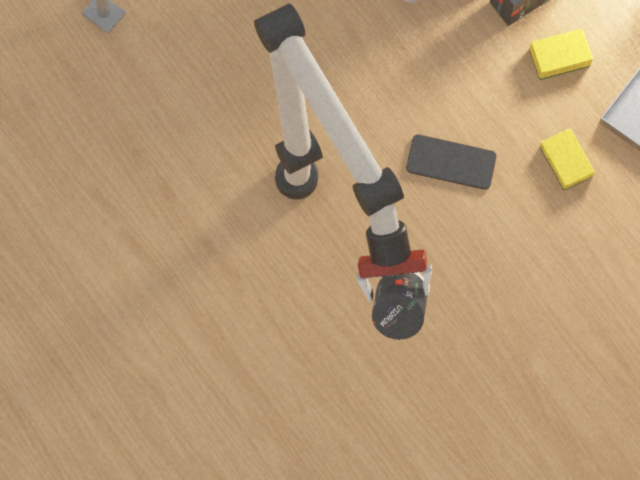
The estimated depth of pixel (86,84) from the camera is 462 cm.
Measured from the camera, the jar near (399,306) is 417 cm away.
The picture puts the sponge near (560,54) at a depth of 464 cm.
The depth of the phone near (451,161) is 459 cm.
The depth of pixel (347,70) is 465 cm.
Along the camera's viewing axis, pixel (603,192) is 459 cm out.
